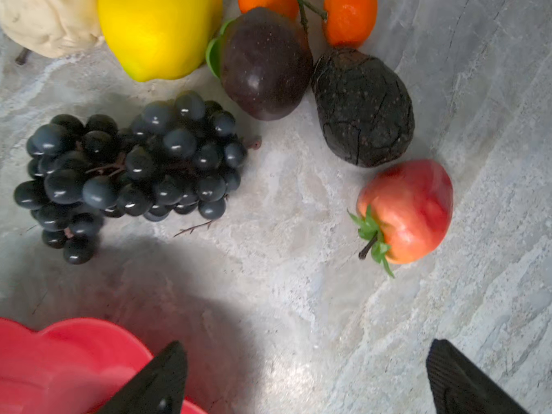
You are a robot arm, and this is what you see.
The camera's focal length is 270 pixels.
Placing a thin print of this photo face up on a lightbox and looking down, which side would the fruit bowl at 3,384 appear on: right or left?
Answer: Left
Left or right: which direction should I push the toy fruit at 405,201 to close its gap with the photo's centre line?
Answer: Left
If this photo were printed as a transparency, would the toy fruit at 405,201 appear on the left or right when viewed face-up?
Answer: Right
